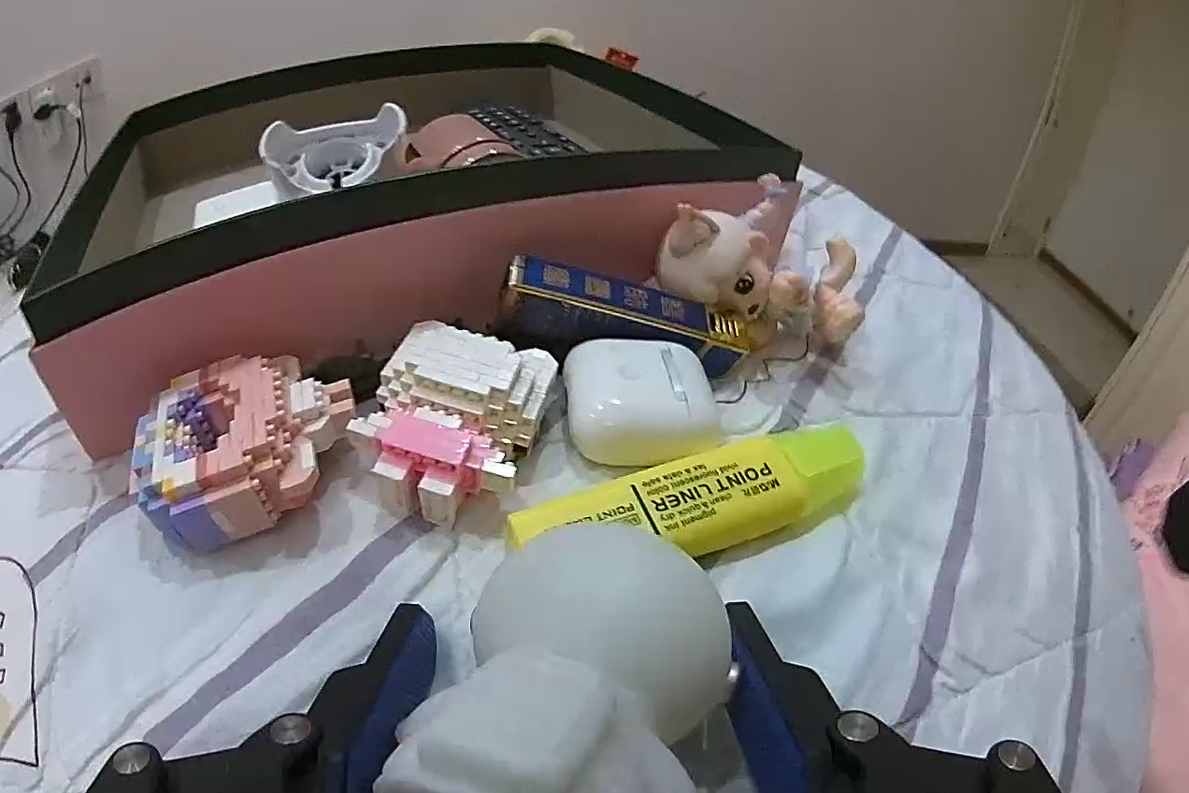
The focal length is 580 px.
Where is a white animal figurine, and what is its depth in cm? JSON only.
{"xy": [537, 777], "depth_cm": 6.2}
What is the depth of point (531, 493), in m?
0.145
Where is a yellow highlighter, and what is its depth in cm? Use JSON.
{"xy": [729, 495], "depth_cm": 13.6}
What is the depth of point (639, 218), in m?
0.184
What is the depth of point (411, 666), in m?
0.099
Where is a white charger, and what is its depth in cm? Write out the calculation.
Pixel: (640, 402)
Endpoints: (567, 408), (712, 394)
Size in pixels = √((712 - 567)² + (408 - 394)²) = 146 px
True size ≈ 4.0 cm
Depth = focal length × true size / size in pixels = 580 × 4.0 / 146 = 15.9 cm
